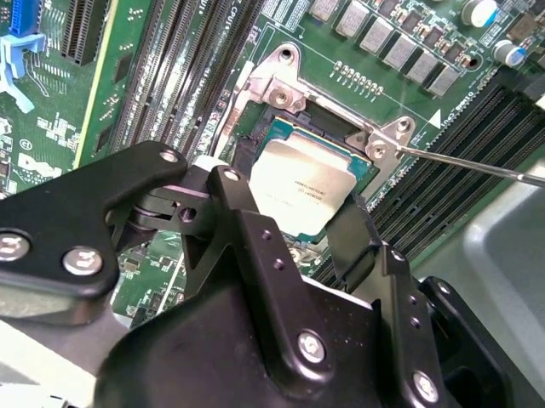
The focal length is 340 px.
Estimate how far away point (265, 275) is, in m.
0.074
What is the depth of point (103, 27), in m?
0.120
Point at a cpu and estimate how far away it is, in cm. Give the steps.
Position in the image: (301, 180)
Opposite edges: (255, 160), (341, 203)
Size in pixels = sqrt((341 - 255)^2 + (203 - 160)^2) = 96 px
Real size: about 4.3 cm
Depth = focal length * real size / size in pixels = 340 * 4.3 / 96 = 15.2 cm
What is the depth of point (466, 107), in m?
0.134
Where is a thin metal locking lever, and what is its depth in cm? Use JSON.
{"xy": [477, 166], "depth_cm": 10.8}
